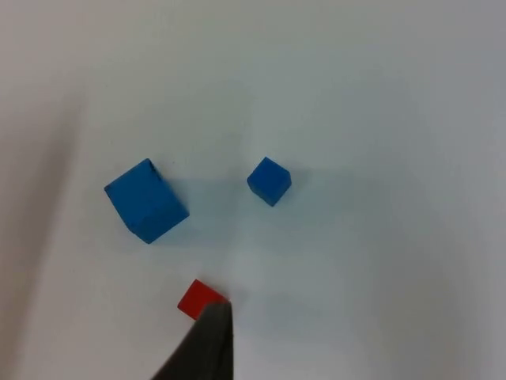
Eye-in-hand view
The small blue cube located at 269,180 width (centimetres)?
~3.6 cm
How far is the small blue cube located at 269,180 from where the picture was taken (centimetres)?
~43.3 cm
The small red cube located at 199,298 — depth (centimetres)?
~40.5 cm
